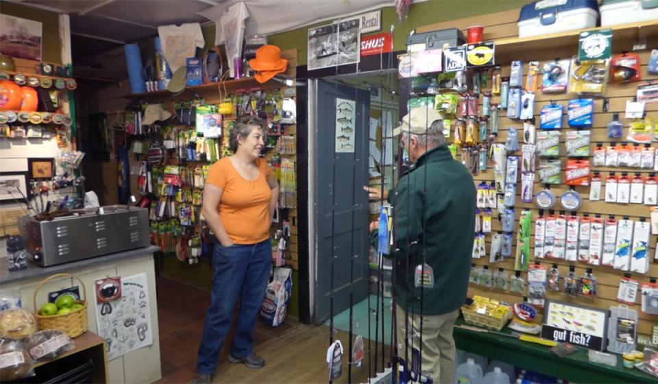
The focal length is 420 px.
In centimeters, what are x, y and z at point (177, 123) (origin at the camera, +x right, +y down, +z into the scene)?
(-162, -73, 453)

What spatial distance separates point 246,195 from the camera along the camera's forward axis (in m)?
2.68

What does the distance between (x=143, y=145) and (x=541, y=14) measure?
13.8ft

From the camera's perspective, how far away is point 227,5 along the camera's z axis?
12.4 feet

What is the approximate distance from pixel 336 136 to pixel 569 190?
1.94 meters

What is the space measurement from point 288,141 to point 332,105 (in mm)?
505

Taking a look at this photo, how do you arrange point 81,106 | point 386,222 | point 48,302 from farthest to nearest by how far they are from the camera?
point 81,106 → point 48,302 → point 386,222

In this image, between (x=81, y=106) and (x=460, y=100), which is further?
(x=81, y=106)

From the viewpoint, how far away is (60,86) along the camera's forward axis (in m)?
3.79

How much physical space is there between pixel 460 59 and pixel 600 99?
2.64 feet

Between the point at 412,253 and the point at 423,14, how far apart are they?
183cm

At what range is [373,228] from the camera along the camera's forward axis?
1.95 m

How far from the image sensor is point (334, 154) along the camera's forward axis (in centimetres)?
378

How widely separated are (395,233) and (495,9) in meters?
1.73

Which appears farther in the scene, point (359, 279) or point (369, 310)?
point (359, 279)

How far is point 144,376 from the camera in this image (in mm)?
2693

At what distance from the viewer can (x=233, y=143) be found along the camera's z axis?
9.15 ft

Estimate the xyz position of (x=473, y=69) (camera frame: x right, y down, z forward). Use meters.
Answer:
(0.93, -0.79, 2.73)

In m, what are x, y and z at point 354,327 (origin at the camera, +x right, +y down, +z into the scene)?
(0.22, 1.15, 3.60)

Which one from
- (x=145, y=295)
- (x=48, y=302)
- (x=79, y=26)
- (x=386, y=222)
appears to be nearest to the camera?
(x=386, y=222)

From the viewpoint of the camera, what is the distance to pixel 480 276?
2.85 meters

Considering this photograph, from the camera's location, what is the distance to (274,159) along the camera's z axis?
3836mm

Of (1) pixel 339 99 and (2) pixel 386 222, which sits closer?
(2) pixel 386 222
